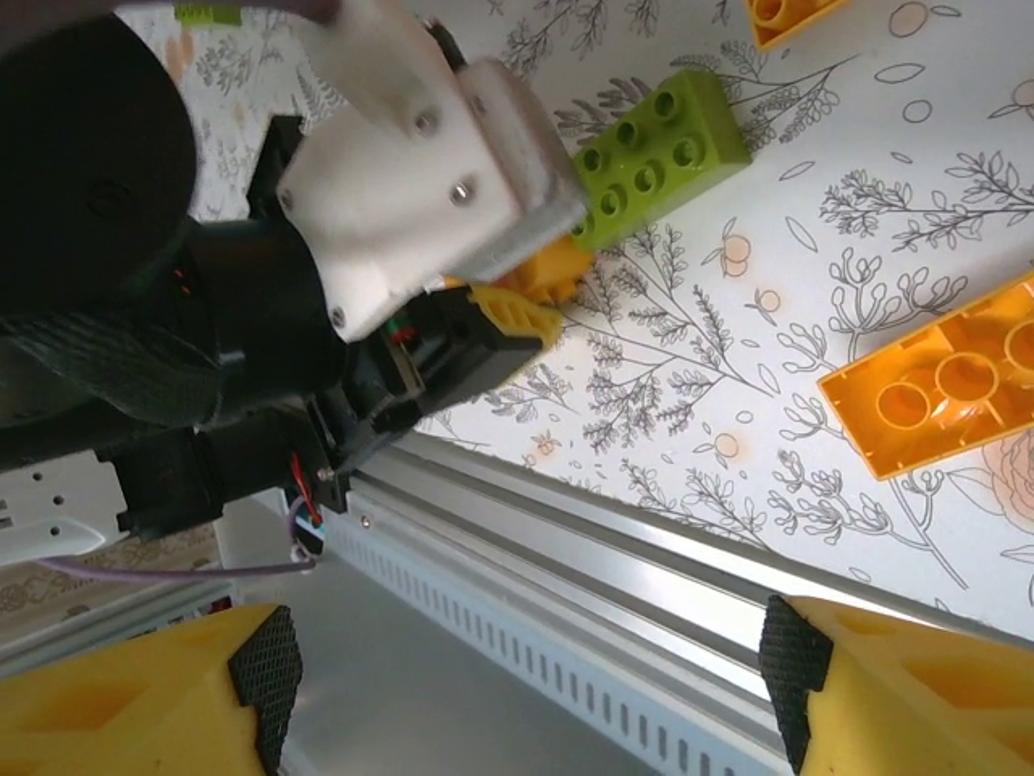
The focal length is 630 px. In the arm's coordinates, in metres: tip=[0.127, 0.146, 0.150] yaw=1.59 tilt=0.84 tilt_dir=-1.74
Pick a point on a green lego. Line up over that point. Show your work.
Green lego: pixel (676, 144)
Spot straight below the gripper: (848, 424)
Offset right in the image ≈ -0.060 m
Offset up in the image ≈ 0.075 m
Image right, in the arm's axes = (cos(yaw), sin(yaw)) = (cos(1.59), sin(1.59)) = (-0.019, 1.000)
Image up, in the arm's axes = (-sin(yaw), cos(yaw)) = (-1.000, -0.019)
Move = offset right * image right + offset up * image up = -0.060 * (-0.019, 1.000) + 0.075 * (-1.000, -0.019) = (-0.074, -0.061) m
Target = tip + move = (0.127, 0.146) + (-0.074, -0.061) = (0.053, 0.085) m
Length of the move = sqrt((-0.074)^2 + (-0.061)^2) = 0.096 m
Already lined up (within 0.02 m)? 0.096 >= 0.02, so no
